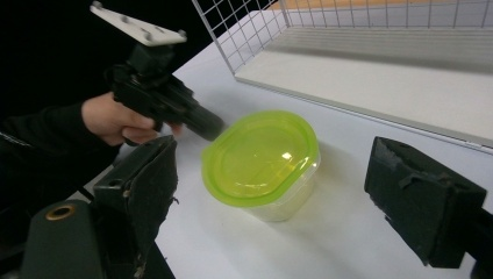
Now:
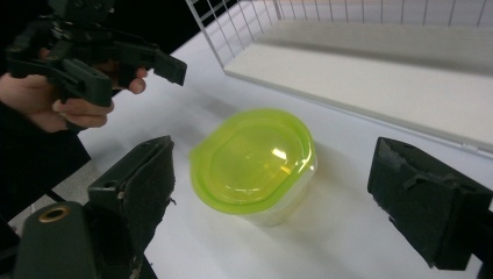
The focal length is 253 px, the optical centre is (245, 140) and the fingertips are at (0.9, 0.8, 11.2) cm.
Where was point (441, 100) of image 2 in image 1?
[444, 99]
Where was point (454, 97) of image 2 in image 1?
[457, 96]
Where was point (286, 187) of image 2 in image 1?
[290, 182]
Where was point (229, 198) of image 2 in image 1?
[238, 193]
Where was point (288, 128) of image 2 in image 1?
[294, 128]
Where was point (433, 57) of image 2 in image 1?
[437, 58]
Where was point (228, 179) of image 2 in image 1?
[237, 176]
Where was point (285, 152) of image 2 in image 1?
[290, 151]
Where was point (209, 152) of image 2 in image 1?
[220, 151]
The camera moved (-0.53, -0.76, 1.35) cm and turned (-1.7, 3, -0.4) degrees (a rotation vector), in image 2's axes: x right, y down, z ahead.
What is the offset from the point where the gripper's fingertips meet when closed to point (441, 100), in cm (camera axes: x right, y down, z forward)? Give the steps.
In image 1: (444, 99)
Lens distortion: small
Corrected for the turn = (444, 99) rotated by (1.7, -3, 0.4) degrees = (425, 94)
Disparity in x = 425 - 441 = -16 px
Pixels from centre = 425 - 245 = 180 px
Depth = (focal length · move right - pixels from centre · move ahead) / disparity = (253 · (-0.53) - 180 · 1.35) / (-16) = (-134.09 - 243) / (-16) = -377.09 / (-16) = 23.6 cm
Right of the camera ≈ 18.5 cm
Down from the camera ≈ -3.7 cm
From the fingertips = (right, down, depth) - fingertips = (18.5, -3.7, 23.6) - (0.9, 0.8, 11.2) = (17.6, -4.5, 12.4) cm
If I closed now, would that point be between the fingertips? no
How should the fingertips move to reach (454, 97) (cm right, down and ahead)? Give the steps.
In image 1: (457, 96)
Lens distortion: small
Corrected for the turn = (457, 96) rotated by (1.7, -3, 0.4) degrees = (437, 92)
Disparity in x = 437 - 454 = -17 px
Pixels from centre = 437 - 245 = 192 px
Depth = (focal length · move right - pixels from centre · move ahead) / disparity = (253 · (-0.53) - 192 · 1.35) / (-17) = (-134.09 - 259.2) / (-17) = -393.29 / (-17) = 23.1 cm
Right of the camera ≈ 19.3 cm
Down from the camera ≈ -4.0 cm
From the fingertips = (right, down, depth) - fingertips = (19.3, -4.0, 23.1) - (0.9, 0.8, 11.2) = (18.4, -4.8, 11.9) cm
If I closed now, would that point be between the fingertips? no
